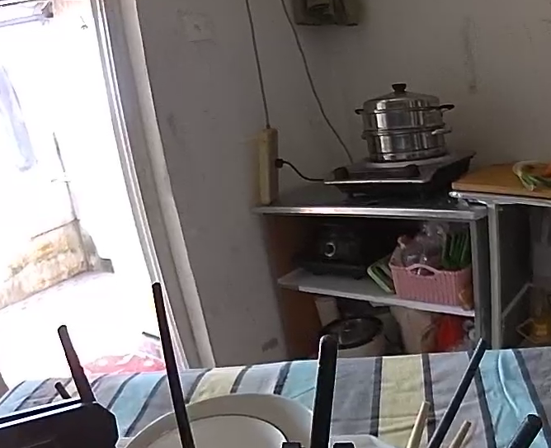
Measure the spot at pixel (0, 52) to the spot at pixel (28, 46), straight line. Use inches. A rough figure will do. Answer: roughly 8 inches
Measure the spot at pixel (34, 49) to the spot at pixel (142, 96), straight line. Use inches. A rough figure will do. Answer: roughly 82 inches
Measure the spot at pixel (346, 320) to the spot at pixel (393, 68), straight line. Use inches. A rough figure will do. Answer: roughly 35 inches
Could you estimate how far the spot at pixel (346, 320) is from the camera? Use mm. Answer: roughly 1720 millimetres
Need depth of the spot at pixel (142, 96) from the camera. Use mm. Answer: roughly 1384 millimetres
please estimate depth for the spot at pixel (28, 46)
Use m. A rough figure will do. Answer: roughly 2.87 metres
